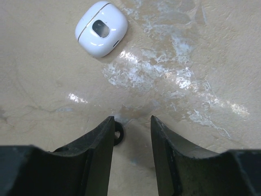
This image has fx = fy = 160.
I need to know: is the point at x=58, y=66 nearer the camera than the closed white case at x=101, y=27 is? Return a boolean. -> false
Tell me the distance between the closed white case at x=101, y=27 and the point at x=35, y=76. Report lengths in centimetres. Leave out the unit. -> 10.7
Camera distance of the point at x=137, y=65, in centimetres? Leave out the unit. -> 17.4
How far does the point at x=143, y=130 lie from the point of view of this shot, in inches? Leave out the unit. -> 6.8
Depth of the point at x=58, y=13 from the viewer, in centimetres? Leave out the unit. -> 19.1
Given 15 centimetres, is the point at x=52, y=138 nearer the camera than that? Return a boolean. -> false
